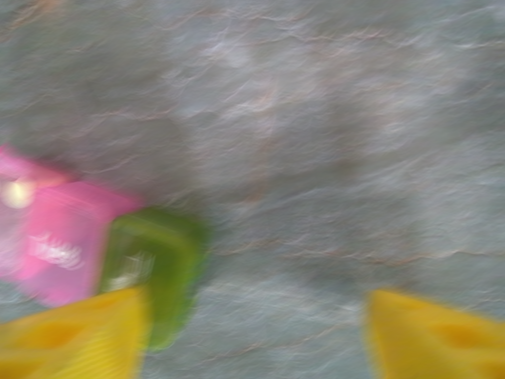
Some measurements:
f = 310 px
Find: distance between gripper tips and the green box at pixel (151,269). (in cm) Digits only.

3.3

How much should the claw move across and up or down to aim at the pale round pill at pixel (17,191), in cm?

8.6 to the left and 2.2 up

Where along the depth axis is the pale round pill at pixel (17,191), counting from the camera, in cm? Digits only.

11.0

